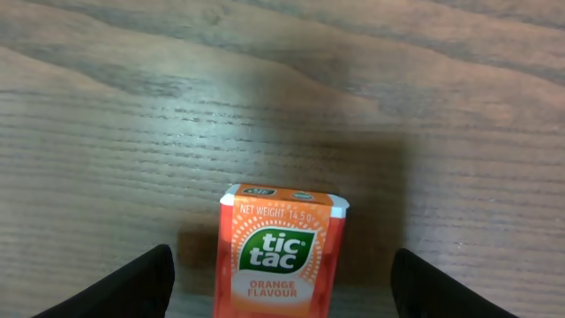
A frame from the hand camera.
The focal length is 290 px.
Prompt: To center the orange box at [282, 256] on the gripper's axis, what sideways and vertical motion is required?
Response: right by 0.2cm; up by 1.0cm

